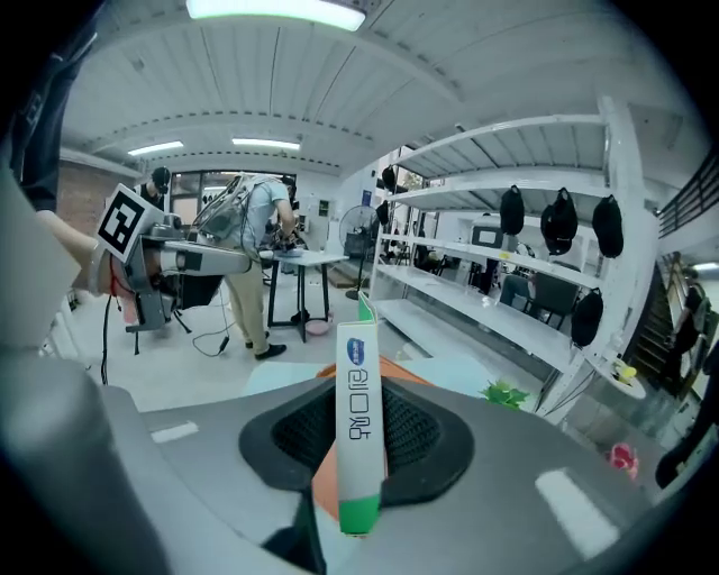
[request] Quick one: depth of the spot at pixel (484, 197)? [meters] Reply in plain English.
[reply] The estimated depth of the spot at pixel (484, 197) from the camera is 1.03 meters.
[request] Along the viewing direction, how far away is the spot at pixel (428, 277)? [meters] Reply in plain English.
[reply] From the lens, the spot at pixel (428, 277) is about 1.73 meters away.
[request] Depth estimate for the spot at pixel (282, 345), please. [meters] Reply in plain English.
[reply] The camera sees the spot at pixel (282, 345) at a depth of 1.35 meters.
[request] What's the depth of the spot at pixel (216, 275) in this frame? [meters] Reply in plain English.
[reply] Measured from the camera, the spot at pixel (216, 275) is 0.19 meters away.
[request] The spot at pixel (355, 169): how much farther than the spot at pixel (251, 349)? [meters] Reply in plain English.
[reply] Measured from the camera, the spot at pixel (355, 169) sits behind the spot at pixel (251, 349) by 2.46 meters.
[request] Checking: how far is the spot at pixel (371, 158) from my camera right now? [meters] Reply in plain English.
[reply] The camera sees the spot at pixel (371, 158) at a depth of 3.10 meters.
